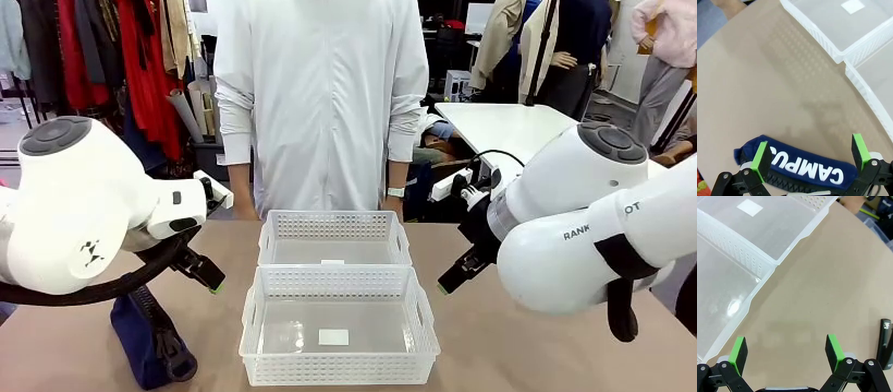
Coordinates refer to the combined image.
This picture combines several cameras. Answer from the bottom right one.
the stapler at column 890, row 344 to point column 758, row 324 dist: 27.8 cm
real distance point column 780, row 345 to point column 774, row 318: 4.9 cm
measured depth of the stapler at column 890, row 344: 26.3 cm
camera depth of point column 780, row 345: 25.2 cm
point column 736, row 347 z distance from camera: 11.1 cm
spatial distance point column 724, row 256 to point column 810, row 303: 18.5 cm
